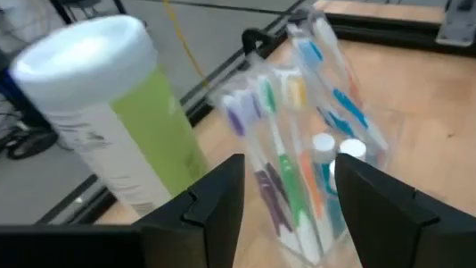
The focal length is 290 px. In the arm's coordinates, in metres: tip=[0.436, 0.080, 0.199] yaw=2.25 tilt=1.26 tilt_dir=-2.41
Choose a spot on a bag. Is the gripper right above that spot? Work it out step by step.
Bag: pixel (308, 136)
Where the gripper would land: below the picture
Gap right in the picture ≈ 0.016 m
Gap up in the picture ≈ 0.098 m
Picture right, in the arm's axes = (cos(yaw), sin(yaw)) = (cos(2.25), sin(2.25)) = (-0.628, 0.778)
Picture up, in the arm's axes = (-sin(yaw), cos(yaw)) = (-0.778, -0.628)
Move = gap right × picture right + gap up × picture up = 0.016 × (-0.628, 0.778) + 0.098 × (-0.778, -0.628) = (-0.086, -0.049) m
New position = tip + move = (0.436, 0.080) + (-0.086, -0.049) = (0.350, 0.031) m
Distance to move = √((-0.086)² + (-0.049)²) = 0.099 m
Lined up (within 0.02 m)? 0.099 ≥ 0.02, so no
